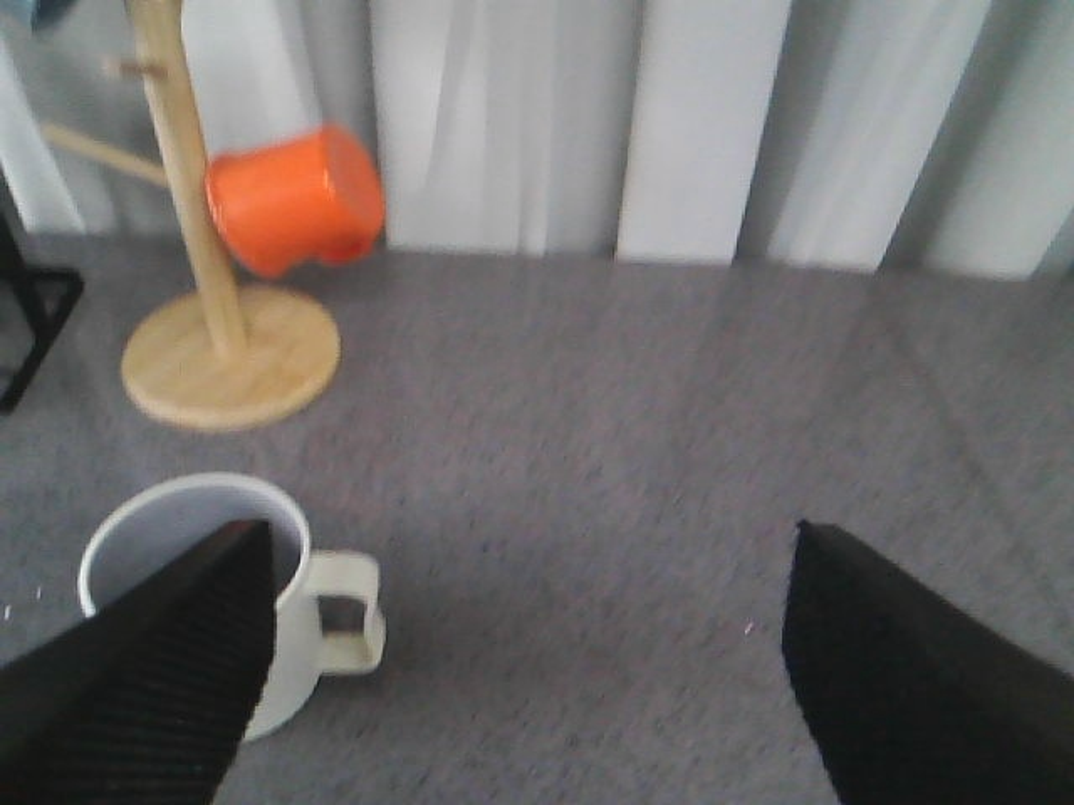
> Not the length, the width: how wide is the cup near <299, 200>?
6.0 centimetres.
